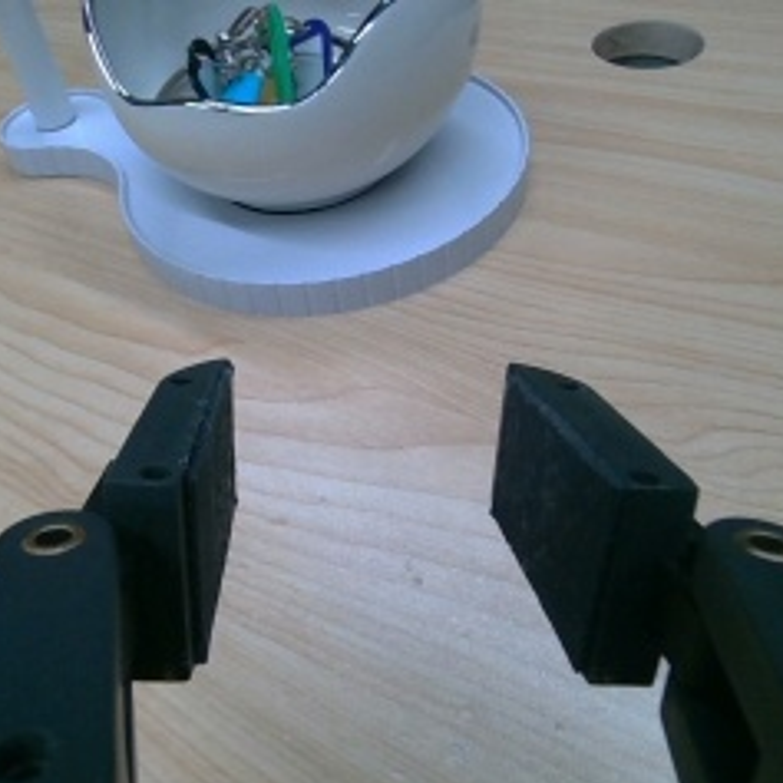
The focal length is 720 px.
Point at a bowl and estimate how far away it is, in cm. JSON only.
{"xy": [289, 156], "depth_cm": 22.5}
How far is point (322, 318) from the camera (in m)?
0.252
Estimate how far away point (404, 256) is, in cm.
24.5
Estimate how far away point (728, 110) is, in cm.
29.7
